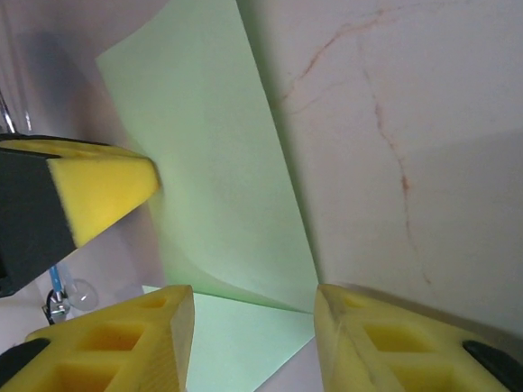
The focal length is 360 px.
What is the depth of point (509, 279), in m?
0.07
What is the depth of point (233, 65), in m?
0.10
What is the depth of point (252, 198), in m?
0.11
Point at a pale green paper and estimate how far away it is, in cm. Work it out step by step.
Pixel: (182, 78)
Opposite edges: (160, 12), (251, 301)
Apparent size = sqrt((251 - 160)^2 + (301 - 12)^2) = 303 px
Real size: about 10.7 cm
Distance from the camera = focal length * real size / apparent size = 360 * 10.7 / 303 = 12.7 cm
